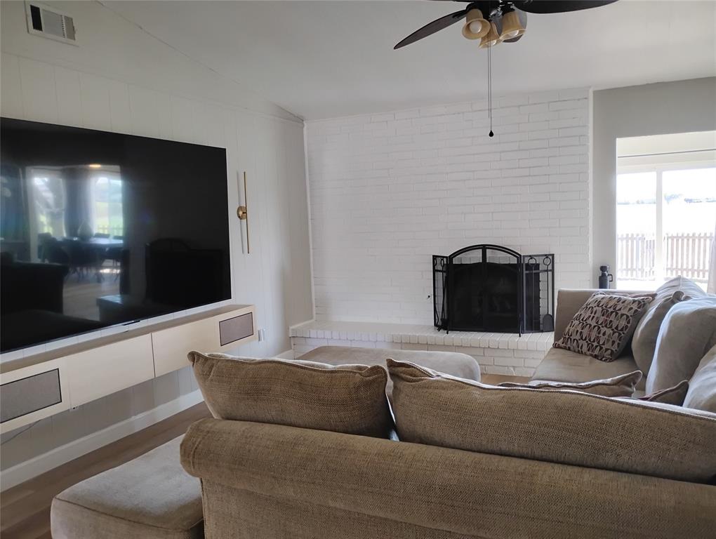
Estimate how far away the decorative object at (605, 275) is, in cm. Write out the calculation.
Endpoints: (606, 265), (604, 289)
Physical span: about 19.7 cm
Span in pixels = sqrt((606 - 604)^2 + (289 - 265)^2) = 24 px
Focal length: about 580 px
Depth = focal length * physical span / span in pixels = 580 * 19.7 / 24 = 476.1 cm
